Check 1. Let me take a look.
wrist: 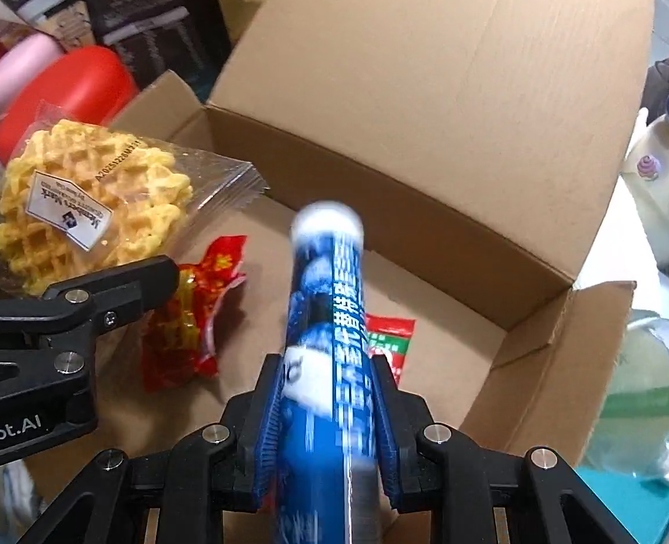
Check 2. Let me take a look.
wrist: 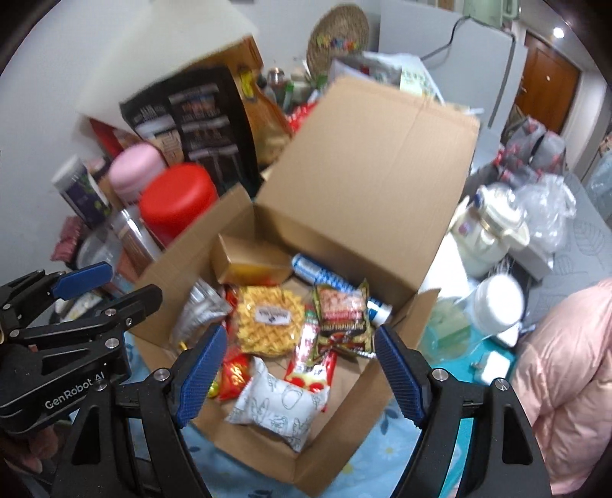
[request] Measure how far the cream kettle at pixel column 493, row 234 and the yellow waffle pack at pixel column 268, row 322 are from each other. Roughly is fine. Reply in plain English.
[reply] 32 centimetres
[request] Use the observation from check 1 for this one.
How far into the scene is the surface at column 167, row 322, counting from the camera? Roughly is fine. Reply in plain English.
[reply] Depth: 20 centimetres.
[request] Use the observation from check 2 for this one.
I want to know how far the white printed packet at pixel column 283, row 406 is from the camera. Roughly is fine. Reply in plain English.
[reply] That's 20 centimetres.
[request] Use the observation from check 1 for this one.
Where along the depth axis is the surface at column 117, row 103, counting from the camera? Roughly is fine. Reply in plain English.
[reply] Looks like 16 centimetres.
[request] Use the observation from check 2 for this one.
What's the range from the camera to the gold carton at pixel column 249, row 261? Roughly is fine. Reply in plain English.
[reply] It's roughly 27 centimetres from the lens.
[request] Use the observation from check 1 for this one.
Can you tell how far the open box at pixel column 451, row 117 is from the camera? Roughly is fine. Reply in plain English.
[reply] That's 15 centimetres.
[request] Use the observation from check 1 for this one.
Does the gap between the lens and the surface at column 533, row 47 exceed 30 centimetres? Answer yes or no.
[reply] no
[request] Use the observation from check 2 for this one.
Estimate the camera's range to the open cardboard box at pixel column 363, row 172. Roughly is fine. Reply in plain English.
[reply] Roughly 26 centimetres.
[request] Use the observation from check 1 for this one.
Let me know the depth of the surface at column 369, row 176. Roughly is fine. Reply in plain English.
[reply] Its depth is about 17 centimetres.
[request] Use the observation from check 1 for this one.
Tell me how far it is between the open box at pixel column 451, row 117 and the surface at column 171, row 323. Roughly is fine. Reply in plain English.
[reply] approx 19 centimetres
